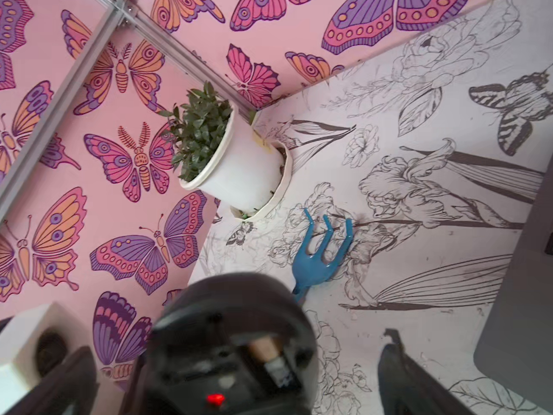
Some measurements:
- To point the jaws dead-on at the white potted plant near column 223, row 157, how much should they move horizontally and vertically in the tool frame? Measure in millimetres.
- The gripper should go 21 millimeters left and 57 millimeters down.
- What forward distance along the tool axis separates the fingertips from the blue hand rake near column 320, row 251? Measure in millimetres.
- About 250 millimeters.
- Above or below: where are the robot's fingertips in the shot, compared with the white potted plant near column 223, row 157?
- In the shot, the robot's fingertips are below the white potted plant near column 223, row 157.
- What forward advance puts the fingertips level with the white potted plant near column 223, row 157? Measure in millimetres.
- About 369 millimeters.
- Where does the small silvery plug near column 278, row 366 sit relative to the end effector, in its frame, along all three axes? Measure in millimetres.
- 14 millimeters right, 3 millimeters down, 1 millimeter forward.
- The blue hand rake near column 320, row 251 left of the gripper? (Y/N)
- N.
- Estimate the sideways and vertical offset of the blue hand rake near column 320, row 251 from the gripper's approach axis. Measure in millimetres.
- To center the blue hand rake near column 320, row 251 on the tool axis, the gripper moves 111 millimeters right and 137 millimeters down.
